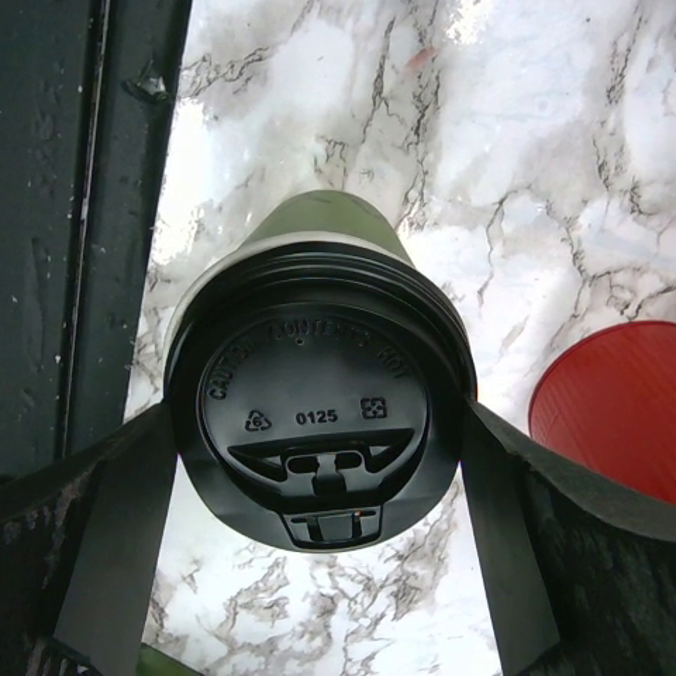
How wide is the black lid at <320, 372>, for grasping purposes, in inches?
The breadth of the black lid at <320, 372> is about 3.0 in.
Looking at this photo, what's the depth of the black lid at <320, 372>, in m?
The range from the camera to the black lid at <320, 372> is 0.141 m.
